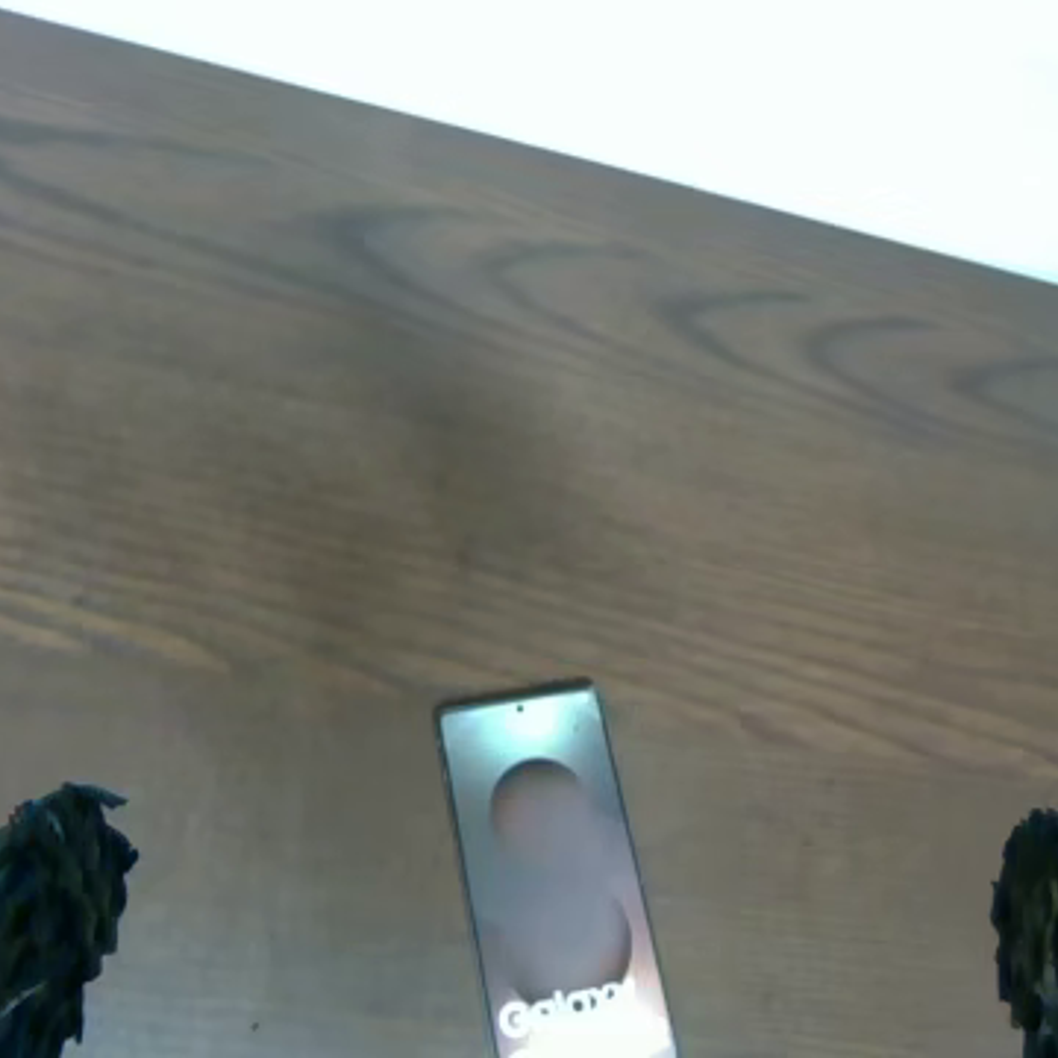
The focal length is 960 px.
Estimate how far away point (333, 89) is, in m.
0.560
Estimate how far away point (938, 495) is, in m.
0.563
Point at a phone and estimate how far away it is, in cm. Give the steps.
Location: (536, 803)
Edges: (465, 896), (636, 865)
Size in pixels = √((636 − 465)² + (896 − 865)²) = 174 px
Actual size ≈ 7.7 cm
Depth = focal length × actual size / size in pixels = 960 × 7.7 / 174 = 42.5 cm
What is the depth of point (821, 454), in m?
0.552
